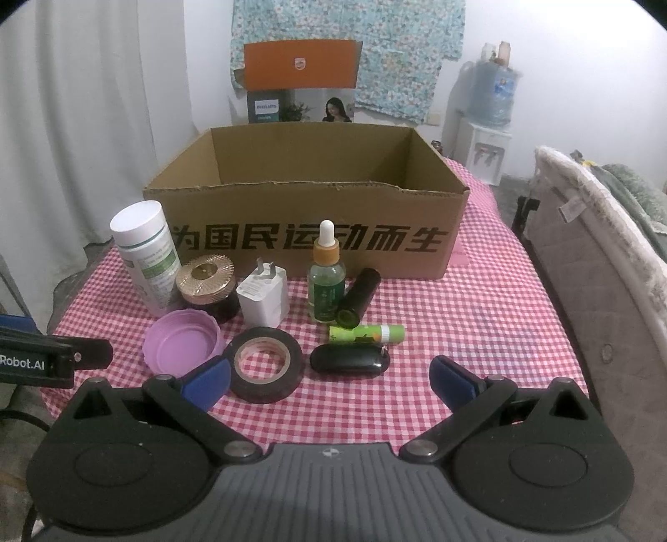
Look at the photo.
Operator: Camera-wise, point (442,139) or point (371,279), which is closer?
A) point (442,139) B) point (371,279)
Robot: B) point (371,279)
Operator: Relative to the camera, is point (242,285) nearer than point (204,90)?
A) Yes B) No
Robot: A) Yes
Operator: I'd like the distance from the camera to point (190,151).
A) 0.338 m B) 0.096 m C) 0.146 m D) 0.222 m
Robot: A) 0.338 m
Operator: What's the distance to point (557,97) from the camera position?
A) 0.616 m B) 0.299 m C) 1.269 m D) 2.615 m
Robot: C) 1.269 m
Operator: Any idea how far point (190,151) is from point (371,279)?
A) 0.441 m B) 0.271 m
Robot: B) 0.271 m
Operator: how far between point (358,189) and point (442,139)
A) 1.765 m B) 2.673 m
Robot: A) 1.765 m
Operator: Report the depth value at point (358,189).
A) 0.512 m B) 0.122 m C) 0.250 m
Robot: C) 0.250 m
